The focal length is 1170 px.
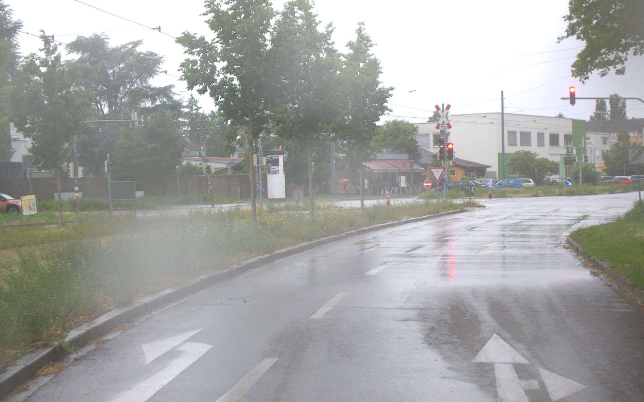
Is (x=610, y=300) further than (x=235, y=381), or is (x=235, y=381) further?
(x=610, y=300)

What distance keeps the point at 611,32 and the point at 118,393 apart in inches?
1410

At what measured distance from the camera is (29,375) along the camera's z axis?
8842 millimetres

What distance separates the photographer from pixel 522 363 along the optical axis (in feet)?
33.4

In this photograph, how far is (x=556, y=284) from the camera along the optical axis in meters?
17.7

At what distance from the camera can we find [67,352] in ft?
33.3

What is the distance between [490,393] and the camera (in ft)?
28.4

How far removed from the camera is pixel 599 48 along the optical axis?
4401cm

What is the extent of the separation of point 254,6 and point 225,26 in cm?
96

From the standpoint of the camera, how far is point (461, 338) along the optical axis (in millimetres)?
11815

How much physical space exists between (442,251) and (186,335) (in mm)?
41971

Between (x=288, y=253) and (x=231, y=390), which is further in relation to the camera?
(x=288, y=253)

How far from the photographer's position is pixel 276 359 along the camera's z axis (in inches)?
407

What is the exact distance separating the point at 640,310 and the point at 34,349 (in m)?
8.44

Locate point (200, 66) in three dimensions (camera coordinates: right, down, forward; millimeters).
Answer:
(-2769, -3067, 26626)

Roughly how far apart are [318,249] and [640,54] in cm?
2014

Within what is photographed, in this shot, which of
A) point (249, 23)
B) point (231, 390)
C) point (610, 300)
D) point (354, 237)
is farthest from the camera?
point (354, 237)

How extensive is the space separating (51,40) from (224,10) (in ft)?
44.8

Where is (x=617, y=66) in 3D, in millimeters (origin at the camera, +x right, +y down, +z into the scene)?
(10561, -4785, 41700)

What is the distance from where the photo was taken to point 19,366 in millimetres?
8598

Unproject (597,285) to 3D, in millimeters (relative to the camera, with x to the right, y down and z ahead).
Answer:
(4120, 1253, 17457)

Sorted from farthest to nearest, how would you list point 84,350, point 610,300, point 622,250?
point 622,250, point 610,300, point 84,350
